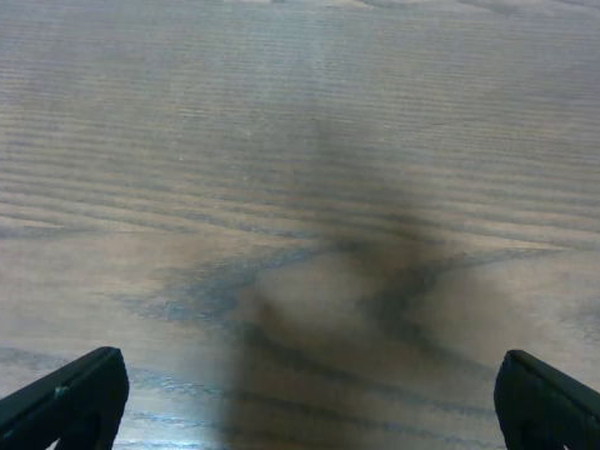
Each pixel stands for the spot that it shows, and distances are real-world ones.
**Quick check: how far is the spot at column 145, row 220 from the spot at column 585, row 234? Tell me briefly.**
Roughly 23.8 cm.

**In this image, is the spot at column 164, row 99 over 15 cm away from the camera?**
Yep

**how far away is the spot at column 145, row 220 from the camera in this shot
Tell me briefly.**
21.8 cm from the camera.

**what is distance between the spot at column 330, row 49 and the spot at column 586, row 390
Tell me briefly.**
About 24.8 cm apart.

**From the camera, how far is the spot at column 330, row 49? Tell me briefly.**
26.9 cm from the camera.

